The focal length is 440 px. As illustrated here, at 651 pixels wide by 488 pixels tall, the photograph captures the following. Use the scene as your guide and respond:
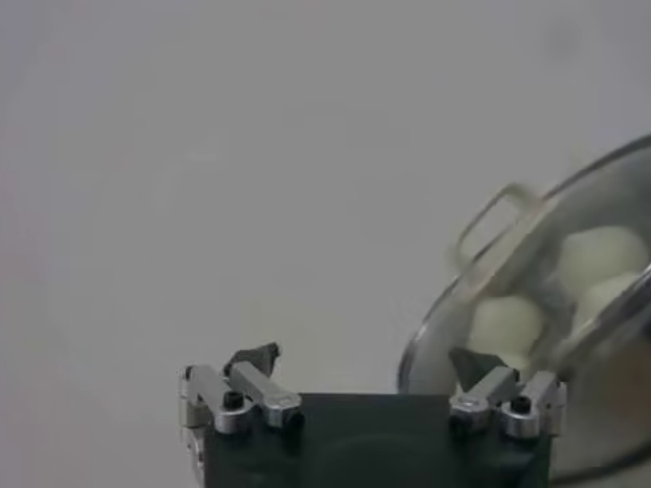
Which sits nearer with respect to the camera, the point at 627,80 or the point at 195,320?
the point at 195,320

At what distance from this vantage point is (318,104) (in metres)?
0.673

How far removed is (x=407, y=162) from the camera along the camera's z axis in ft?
2.198

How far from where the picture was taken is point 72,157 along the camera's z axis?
658 millimetres

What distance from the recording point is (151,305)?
2.111 ft

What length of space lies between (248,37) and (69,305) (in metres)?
0.477

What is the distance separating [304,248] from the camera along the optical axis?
653 millimetres

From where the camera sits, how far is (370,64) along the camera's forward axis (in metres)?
0.683

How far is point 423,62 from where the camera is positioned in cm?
68.5

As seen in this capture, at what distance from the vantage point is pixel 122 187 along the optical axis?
0.655 m

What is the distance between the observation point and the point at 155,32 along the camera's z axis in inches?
26.57

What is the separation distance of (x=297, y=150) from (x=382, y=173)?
0.436 feet

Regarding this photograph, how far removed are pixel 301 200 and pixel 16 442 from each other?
52.9cm

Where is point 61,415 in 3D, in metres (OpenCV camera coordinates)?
(-0.375, 0.244, 0.632)

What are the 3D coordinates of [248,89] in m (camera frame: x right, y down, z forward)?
(-0.116, -0.234, 0.673)

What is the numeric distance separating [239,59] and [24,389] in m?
0.573

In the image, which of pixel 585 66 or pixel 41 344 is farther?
pixel 585 66

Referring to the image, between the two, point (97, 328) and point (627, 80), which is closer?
point (97, 328)

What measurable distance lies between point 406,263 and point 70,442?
0.547 m

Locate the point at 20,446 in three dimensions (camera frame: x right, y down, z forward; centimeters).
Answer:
(-43.0, 28.6, 62.9)

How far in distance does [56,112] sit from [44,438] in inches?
18.50
